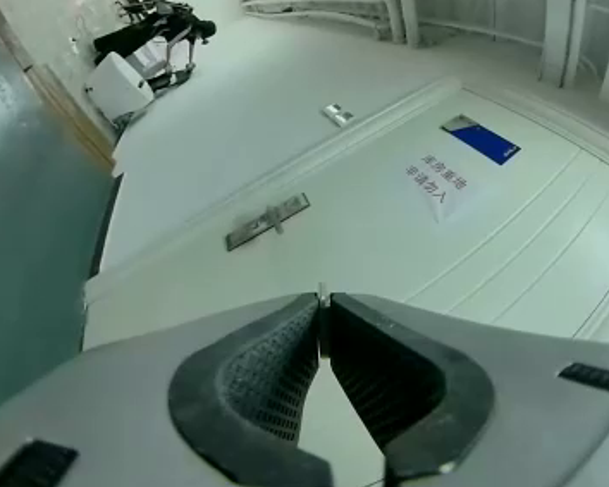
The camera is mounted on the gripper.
Relative to the camera, is the point at (477, 329) farther off than the point at (255, 112)? Answer in JSON. -> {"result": false}
i need the depth for the point at (463, 92)
I need it in meters. Answer in JSON. -> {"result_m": 0.89}
Give me the range from the camera to the point at (467, 26). I need it in meters. Answer in JSON. -> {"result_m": 0.91}
please estimate depth for the point at (372, 136)
I need it in meters. Answer in JSON. -> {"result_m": 0.95}
Say the depth of the point at (406, 0). I need it in meters. Answer in JSON. -> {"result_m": 0.98}
Give the depth of the point at (503, 0) relative to the camera. I need it in meters. Answer in JSON. -> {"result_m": 0.74}
